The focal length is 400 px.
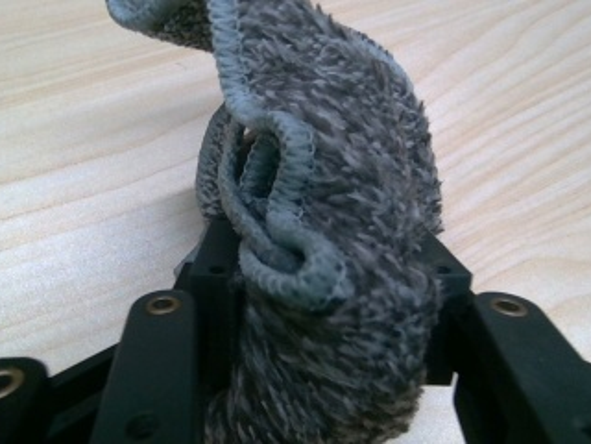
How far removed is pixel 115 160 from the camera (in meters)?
0.14

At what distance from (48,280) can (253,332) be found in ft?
0.27

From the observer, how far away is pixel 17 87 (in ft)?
0.49

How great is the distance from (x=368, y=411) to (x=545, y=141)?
0.15 meters

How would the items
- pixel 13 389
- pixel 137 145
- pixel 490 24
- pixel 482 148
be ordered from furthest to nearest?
1. pixel 490 24
2. pixel 482 148
3. pixel 137 145
4. pixel 13 389

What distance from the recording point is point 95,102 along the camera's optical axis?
151 millimetres

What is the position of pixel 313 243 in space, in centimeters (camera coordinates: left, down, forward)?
(-0.3, 0.4, 6.9)

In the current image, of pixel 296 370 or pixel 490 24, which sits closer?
pixel 296 370

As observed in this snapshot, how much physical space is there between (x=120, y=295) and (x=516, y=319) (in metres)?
0.11

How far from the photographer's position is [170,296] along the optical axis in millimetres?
73

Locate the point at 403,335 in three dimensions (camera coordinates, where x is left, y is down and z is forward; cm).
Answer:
(-1.8, 1.9, 6.9)

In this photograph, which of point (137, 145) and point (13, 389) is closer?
point (13, 389)

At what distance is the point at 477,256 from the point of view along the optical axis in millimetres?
146

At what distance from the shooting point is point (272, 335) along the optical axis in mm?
73

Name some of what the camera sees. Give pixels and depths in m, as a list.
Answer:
- grey cloth (331, 213): 0.072 m

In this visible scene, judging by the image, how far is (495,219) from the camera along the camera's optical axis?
154 millimetres

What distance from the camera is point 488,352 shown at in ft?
0.21

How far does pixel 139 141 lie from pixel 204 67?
45mm
